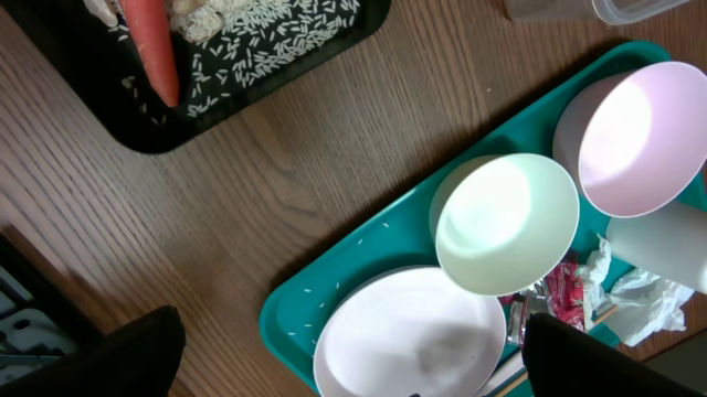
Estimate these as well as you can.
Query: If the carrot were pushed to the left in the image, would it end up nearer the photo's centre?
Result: no
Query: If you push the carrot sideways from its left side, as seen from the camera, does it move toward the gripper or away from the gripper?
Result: toward the gripper
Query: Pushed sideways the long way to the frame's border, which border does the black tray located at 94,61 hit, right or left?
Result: right
